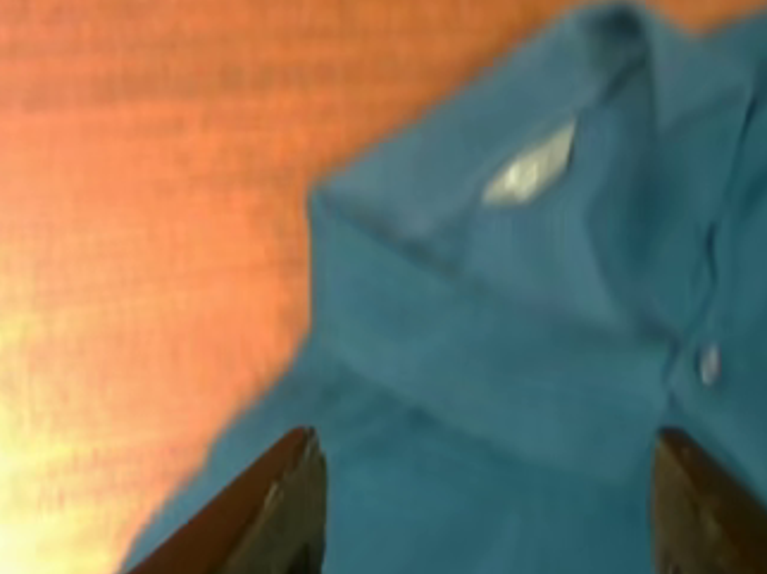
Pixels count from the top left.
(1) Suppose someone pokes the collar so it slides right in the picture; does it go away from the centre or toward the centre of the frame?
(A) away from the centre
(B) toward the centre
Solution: (A)
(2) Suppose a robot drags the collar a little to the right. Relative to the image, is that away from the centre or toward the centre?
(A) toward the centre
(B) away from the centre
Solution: (B)
